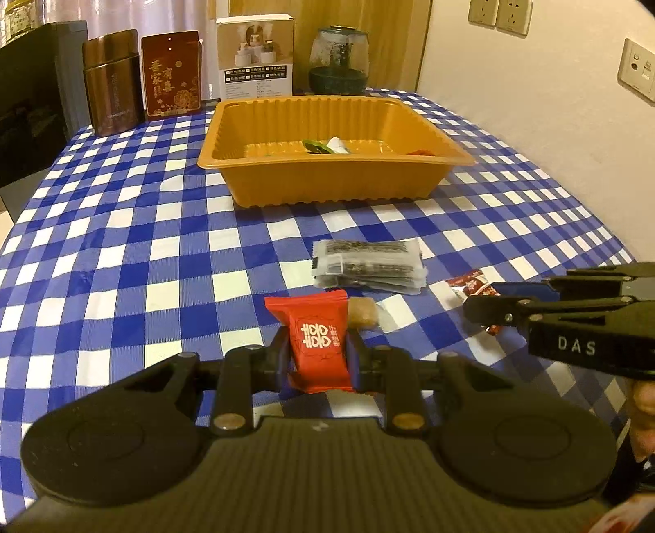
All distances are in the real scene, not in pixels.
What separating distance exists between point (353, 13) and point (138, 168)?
0.581 meters

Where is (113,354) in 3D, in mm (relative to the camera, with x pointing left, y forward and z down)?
(142, 169, 65)

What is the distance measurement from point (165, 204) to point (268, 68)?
33.1 centimetres

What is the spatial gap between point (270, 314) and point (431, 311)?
121 mm

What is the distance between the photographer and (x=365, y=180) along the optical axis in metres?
0.291

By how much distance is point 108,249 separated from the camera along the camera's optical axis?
0.238 m

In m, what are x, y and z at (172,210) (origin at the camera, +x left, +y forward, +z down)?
(0.151, 0.285, -0.050)

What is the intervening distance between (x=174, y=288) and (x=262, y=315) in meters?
0.075

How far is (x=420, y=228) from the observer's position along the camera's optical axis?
0.295 metres

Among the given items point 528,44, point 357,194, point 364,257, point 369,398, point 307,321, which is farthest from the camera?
point 528,44

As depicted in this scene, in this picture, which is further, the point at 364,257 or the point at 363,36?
the point at 363,36

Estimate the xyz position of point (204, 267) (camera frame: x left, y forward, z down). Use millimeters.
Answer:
(94, 237, 7)

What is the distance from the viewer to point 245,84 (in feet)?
1.533

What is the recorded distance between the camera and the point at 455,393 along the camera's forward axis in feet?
0.227

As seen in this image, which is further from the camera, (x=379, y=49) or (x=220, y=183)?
(x=379, y=49)

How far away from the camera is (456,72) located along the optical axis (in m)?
0.589

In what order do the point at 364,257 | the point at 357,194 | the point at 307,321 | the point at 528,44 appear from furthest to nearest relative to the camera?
the point at 528,44 > the point at 357,194 > the point at 364,257 > the point at 307,321

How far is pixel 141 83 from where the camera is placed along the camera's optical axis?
0.430 meters

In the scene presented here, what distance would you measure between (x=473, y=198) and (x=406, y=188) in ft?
0.364

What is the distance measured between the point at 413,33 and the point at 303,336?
81.9 cm

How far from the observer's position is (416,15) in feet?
1.867

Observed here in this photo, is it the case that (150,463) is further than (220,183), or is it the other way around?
(220,183)

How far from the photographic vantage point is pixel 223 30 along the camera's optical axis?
0.383m
